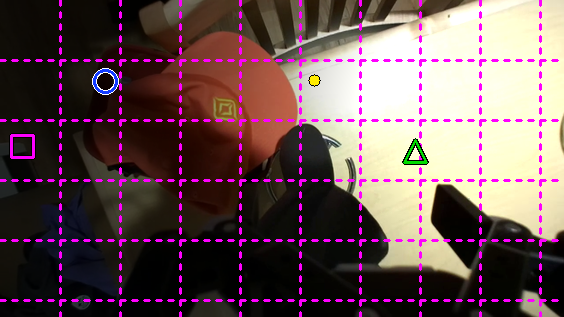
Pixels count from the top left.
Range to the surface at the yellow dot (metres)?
0.457
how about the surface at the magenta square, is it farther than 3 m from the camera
No
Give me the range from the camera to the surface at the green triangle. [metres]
0.465
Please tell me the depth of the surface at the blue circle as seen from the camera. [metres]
0.450
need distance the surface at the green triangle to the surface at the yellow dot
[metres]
0.177
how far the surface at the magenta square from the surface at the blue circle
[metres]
1.159
